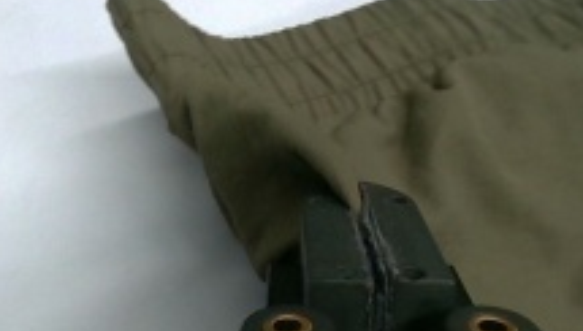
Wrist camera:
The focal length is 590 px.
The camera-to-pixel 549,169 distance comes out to 0.179 m.
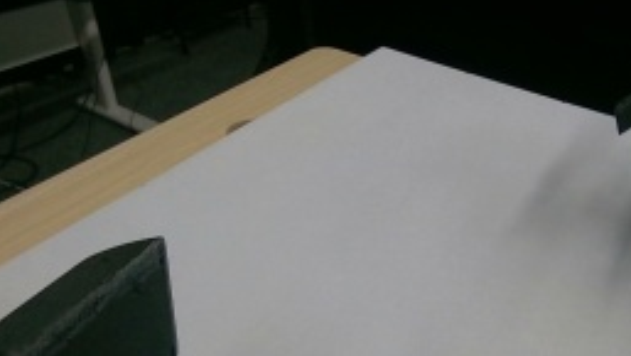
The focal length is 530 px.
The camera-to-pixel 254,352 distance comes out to 0.330 m.
